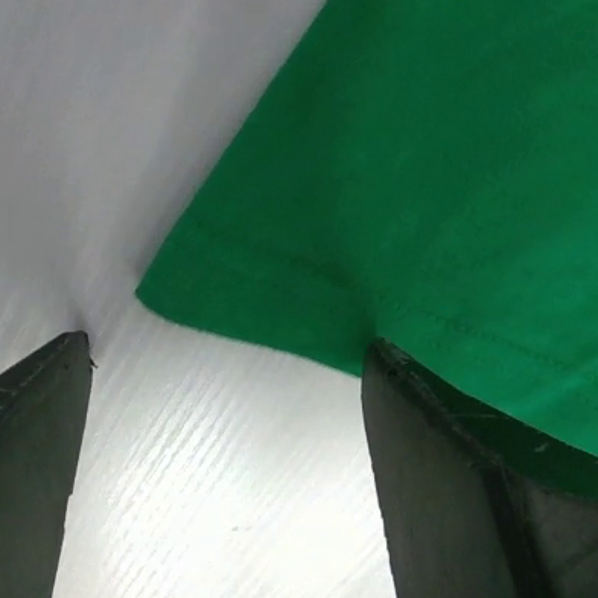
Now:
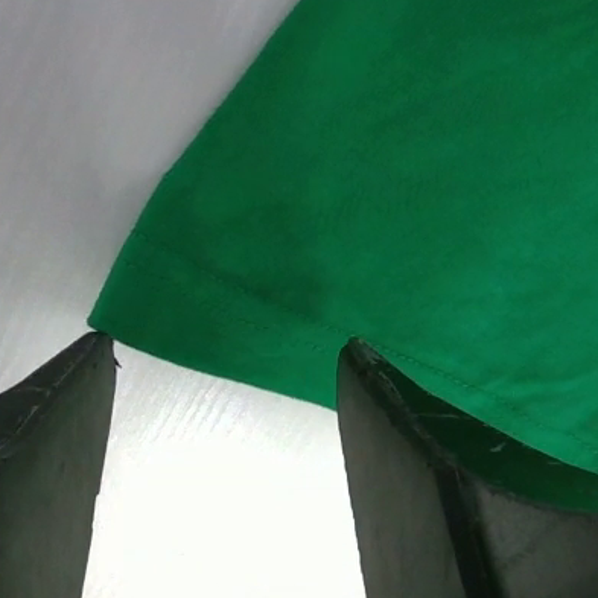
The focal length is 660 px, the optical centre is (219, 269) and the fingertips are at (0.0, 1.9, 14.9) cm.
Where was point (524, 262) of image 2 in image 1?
out of view
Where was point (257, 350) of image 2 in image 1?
[325, 330]
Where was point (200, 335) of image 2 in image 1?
[259, 315]
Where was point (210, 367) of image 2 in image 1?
[273, 345]
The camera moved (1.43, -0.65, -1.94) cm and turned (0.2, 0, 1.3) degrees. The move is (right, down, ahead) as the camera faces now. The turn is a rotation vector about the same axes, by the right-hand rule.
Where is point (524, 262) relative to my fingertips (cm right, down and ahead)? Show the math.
In image 1: out of view, so can't triangulate
Depth by eye: about 16.0 cm
Right of the camera = (x - centre x) * depth / focal length = (524 - 219) * 16.0 / 660 = 7.4 cm
Down from the camera = (y - centre y) * depth / focal length = (262 - 269) * 16.0 / 660 = -0.2 cm
From the fingertips = (right, down, depth) - fingertips = (7.4, -0.2, 16.0) - (0.0, 1.9, 14.9) = (7.4, -2.1, 1.1) cm
Between the fingers? no
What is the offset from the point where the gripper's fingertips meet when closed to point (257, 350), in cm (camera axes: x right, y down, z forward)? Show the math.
In image 1: (325, 330)
Lens distortion: small
Corrected for the turn = (325, 330) rotated by (-0.2, 0, -1.3) degrees = (326, 330)
Disparity in x = 326 - 257 = 69 px
Pixels from centre = 326 - 219 = 107 px
Depth = (focal length * move right - pixels from centre * move ahead) / disparity = (660 * 1.43 - 107 * (-1.94)) / 69 = (943.8 - (-207.58)) / 69 = 1151.38 / 69 = 16.7 cm
Right of the camera = (x - centre x) * depth / focal length = (257 - 219) * 16.7 / 660 = 1.0 cm
Down from the camera = (y - centre y) * depth / focal length = (350 - 269) * 16.7 / 660 = 2.0 cm
From the fingertips = (right, down, depth) - fingertips = (1.0, 2.0, 16.7) - (0.0, 1.9, 14.9) = (1.0, 0.1, 1.8) cm
Between the fingers? maybe
